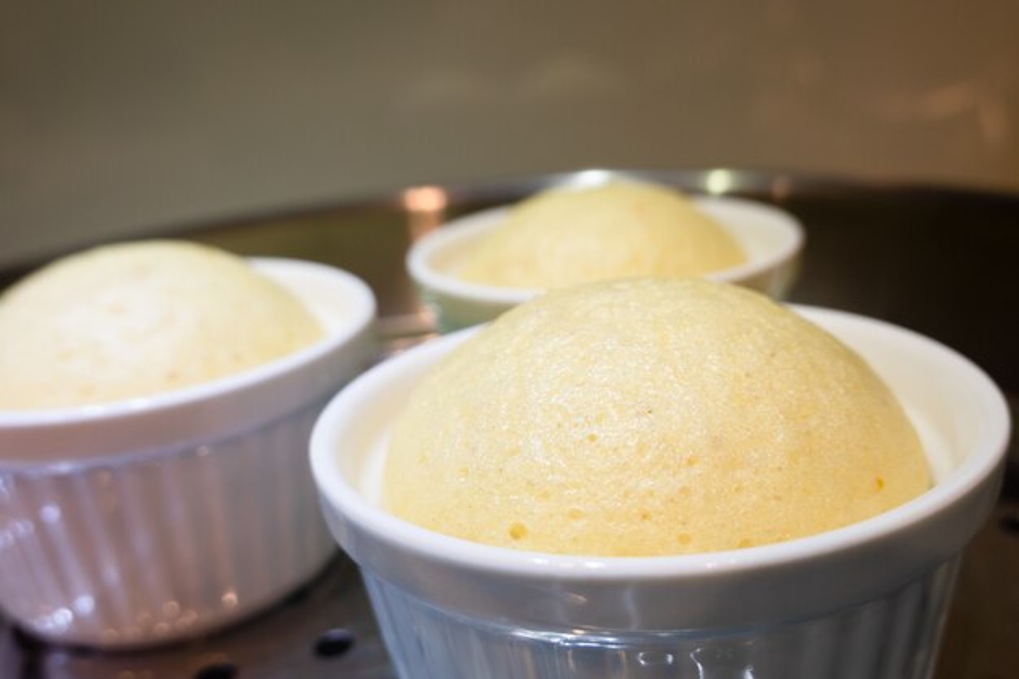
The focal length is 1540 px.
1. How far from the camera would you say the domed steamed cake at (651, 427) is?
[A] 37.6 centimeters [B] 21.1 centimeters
B
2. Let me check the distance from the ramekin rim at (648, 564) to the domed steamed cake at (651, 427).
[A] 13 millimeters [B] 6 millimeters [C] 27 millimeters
C
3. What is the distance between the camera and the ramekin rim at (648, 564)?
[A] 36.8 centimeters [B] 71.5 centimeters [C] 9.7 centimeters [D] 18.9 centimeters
D
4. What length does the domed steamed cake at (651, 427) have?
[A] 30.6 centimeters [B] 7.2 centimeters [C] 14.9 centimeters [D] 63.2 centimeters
B
